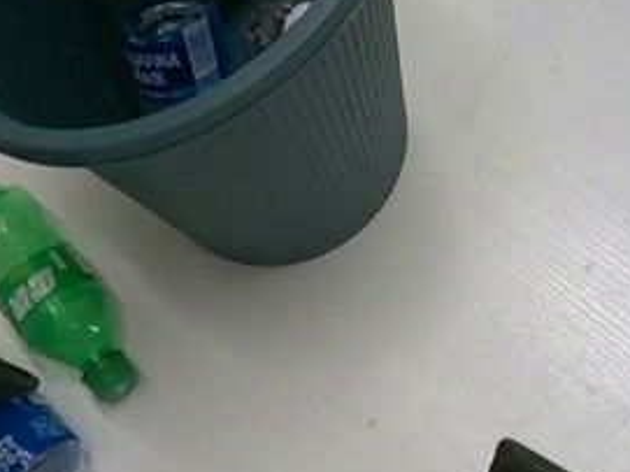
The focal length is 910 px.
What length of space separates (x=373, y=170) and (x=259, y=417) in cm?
16.1

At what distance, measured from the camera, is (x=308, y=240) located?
536mm

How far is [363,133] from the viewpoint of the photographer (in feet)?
1.544

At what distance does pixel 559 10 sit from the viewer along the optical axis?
0.590m

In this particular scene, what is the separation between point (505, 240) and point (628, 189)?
0.243 feet

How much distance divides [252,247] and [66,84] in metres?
0.136

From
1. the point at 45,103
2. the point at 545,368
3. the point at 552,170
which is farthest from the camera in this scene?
the point at 552,170

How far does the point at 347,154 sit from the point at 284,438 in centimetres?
17.7

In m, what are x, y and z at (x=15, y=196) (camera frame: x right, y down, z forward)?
(-0.193, -0.025, 0.582)

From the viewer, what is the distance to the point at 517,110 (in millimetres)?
574

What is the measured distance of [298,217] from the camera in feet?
1.624

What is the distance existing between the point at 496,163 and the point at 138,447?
0.280 meters

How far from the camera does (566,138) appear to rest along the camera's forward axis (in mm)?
561

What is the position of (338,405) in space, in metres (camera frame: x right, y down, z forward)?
(0.014, 0.101, 0.535)

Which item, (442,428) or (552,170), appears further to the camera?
(552,170)

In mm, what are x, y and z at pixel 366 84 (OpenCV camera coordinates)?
(23, -68, 435)

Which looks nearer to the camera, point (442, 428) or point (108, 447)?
point (442, 428)

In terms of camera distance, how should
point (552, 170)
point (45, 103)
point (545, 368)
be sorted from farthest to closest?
1. point (552, 170)
2. point (545, 368)
3. point (45, 103)

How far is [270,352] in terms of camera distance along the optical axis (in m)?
0.556

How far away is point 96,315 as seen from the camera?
555 mm

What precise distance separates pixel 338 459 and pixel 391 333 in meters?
0.081

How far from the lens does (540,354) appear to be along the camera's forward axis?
1.705 feet

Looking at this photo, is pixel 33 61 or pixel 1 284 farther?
pixel 1 284
